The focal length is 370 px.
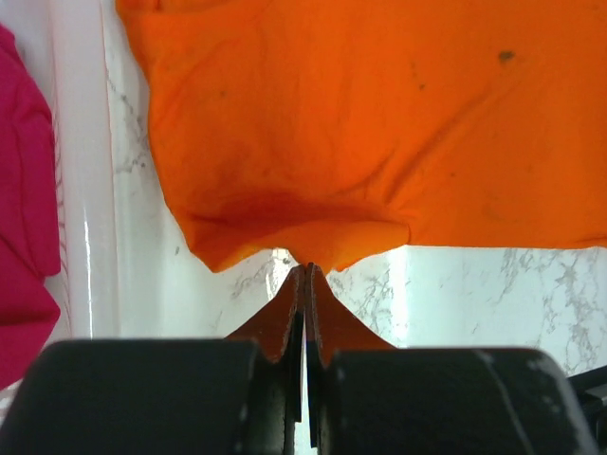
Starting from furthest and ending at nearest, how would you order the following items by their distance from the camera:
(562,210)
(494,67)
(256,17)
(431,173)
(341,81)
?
1. (562,210)
2. (494,67)
3. (431,173)
4. (341,81)
5. (256,17)

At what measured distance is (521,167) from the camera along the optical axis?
35.6 cm

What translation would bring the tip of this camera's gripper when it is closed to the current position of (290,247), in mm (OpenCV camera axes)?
(-11, -6, 106)

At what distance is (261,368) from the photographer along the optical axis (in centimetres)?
4.0

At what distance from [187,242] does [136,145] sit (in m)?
0.072

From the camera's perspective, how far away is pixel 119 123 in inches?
9.48

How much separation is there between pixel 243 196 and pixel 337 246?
7.5 cm

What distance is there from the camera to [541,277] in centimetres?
39.0

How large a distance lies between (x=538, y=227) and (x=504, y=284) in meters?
0.068

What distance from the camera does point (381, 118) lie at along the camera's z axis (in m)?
0.299

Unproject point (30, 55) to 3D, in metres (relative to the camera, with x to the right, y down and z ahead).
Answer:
(-0.166, -0.104, 0.220)

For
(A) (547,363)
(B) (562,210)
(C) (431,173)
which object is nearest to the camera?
(A) (547,363)

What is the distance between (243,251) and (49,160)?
0.122 meters

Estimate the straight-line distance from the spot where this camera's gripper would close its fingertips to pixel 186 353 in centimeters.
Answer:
11.6

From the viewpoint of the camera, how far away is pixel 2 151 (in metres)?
0.196

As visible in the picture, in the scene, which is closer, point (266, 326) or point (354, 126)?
point (266, 326)

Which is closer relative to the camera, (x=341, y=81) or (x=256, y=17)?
(x=256, y=17)

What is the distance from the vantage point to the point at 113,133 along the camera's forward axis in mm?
240

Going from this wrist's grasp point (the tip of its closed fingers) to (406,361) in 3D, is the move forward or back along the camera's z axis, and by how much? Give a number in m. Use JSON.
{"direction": "back", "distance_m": 0.116}

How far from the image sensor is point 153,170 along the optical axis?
249 mm

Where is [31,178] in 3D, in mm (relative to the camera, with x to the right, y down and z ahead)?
(-153, -28, 204)

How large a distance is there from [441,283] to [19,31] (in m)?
0.360

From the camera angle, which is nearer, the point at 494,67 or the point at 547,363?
the point at 547,363

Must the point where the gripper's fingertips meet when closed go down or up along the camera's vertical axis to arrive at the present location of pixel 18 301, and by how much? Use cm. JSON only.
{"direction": "down", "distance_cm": 2.0}

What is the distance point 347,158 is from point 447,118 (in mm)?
108

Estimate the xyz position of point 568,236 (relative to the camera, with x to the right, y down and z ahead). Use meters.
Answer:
(0.275, 0.008, 0.389)

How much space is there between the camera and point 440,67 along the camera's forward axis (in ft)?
1.046
